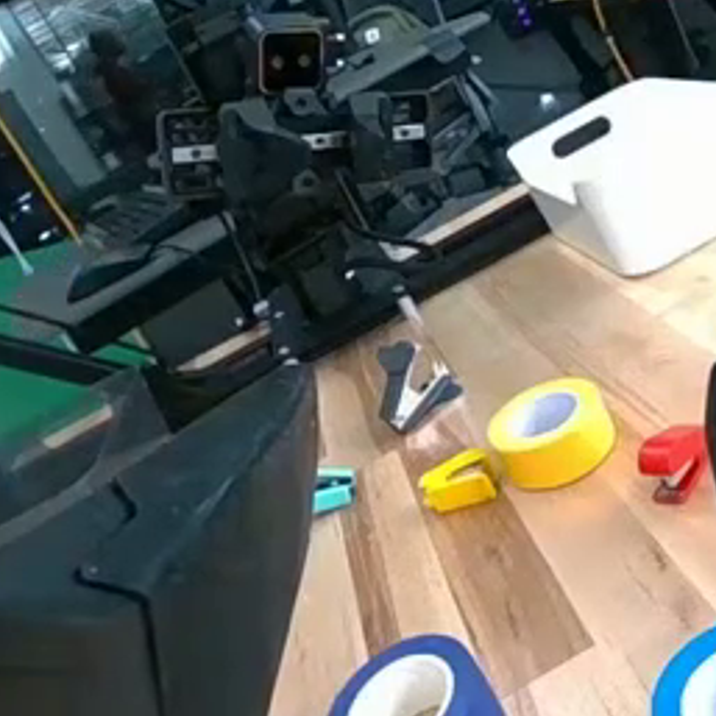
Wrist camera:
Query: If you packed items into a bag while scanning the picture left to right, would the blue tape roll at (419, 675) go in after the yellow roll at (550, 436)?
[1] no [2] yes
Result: [1]
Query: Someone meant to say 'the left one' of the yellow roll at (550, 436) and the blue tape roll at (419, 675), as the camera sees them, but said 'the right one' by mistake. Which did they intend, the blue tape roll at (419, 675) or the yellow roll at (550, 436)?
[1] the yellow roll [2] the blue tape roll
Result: [2]
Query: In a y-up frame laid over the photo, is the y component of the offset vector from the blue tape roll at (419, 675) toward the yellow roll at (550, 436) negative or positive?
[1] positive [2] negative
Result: [1]
